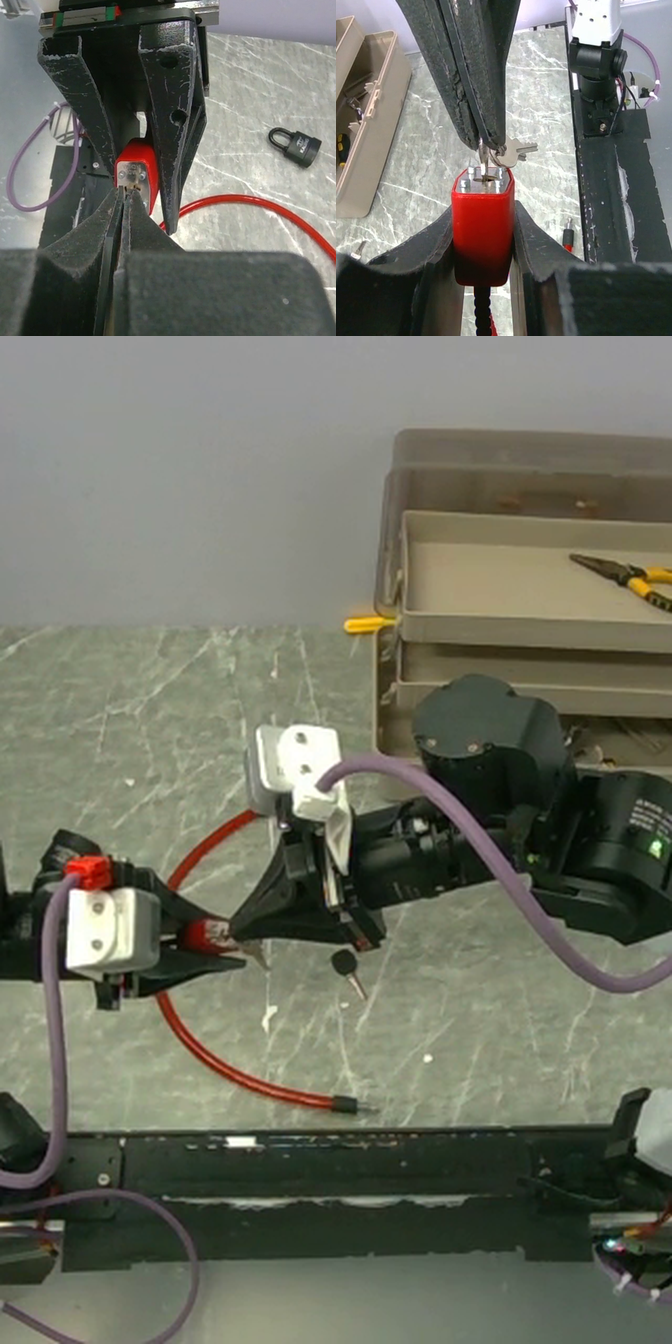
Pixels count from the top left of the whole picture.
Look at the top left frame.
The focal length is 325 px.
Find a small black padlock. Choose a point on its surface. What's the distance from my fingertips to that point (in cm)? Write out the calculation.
Where the fingertips would meet: pixel (124, 196), depth ≈ 14.9 cm
Small black padlock: pixel (296, 145), depth ≈ 58.5 cm
Ahead = object depth - fingertip depth = 58.5 - 14.9 = 43.6 cm
Right of the fingertips ≈ 29.5 cm
Down from the fingertips ≈ -3.7 cm
Total distance = sqrt(ahead^2 + right^2 + down^2) = sqrt(43.6^2 + 29.5^2 + (-3.7)^2) = 52.8 cm
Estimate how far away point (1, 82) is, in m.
0.652
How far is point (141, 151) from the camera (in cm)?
16.5
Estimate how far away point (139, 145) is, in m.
0.173
